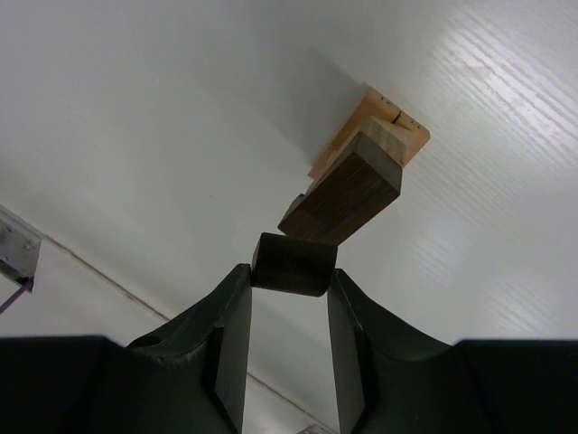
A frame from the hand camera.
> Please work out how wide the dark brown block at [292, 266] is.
3.0 centimetres
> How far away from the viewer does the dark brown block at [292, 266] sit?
13.4 centimetres
